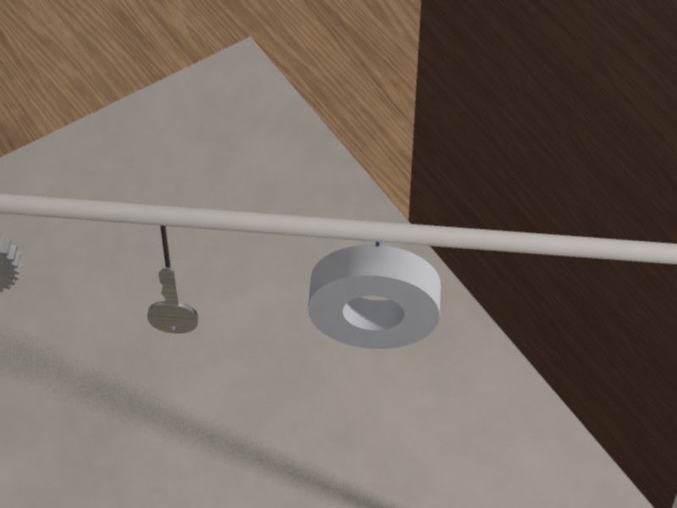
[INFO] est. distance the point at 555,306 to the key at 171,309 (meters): 0.83
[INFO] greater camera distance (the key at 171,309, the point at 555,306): point at 555,306
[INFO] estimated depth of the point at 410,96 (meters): 2.75
